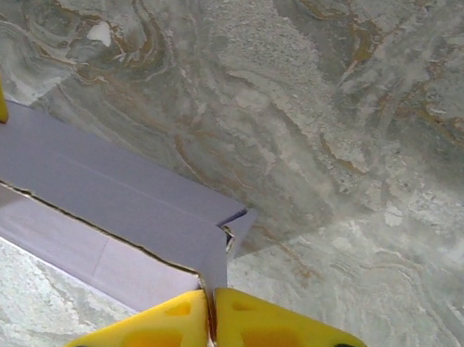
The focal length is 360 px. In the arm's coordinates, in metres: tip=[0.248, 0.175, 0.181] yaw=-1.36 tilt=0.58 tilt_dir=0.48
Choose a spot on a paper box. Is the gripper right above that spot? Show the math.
Paper box: pixel (96, 189)
Going straight down, the gripper lands at: (253, 247)
Error right in the image ≈ -0.042 m
Error up in the image ≈ 0.034 m
Image right, in the arm's axes = (cos(yaw), sin(yaw)) = (cos(-1.36), sin(-1.36)) = (0.209, -0.978)
Image up, in the arm's axes = (-sin(yaw), cos(yaw)) = (0.978, 0.209)
Move = error right × image right + error up × image up = -0.042 × (0.209, -0.978) + 0.034 × (0.978, 0.209) = (0.024, 0.048) m
New position = tip + move = (0.248, 0.175) + (0.024, 0.048) = (0.272, 0.223) m
Length of the move = √(0.024² + 0.048²) = 0.054 m
Lined up (within 0.02 m)? 0.054 ≥ 0.02, so no
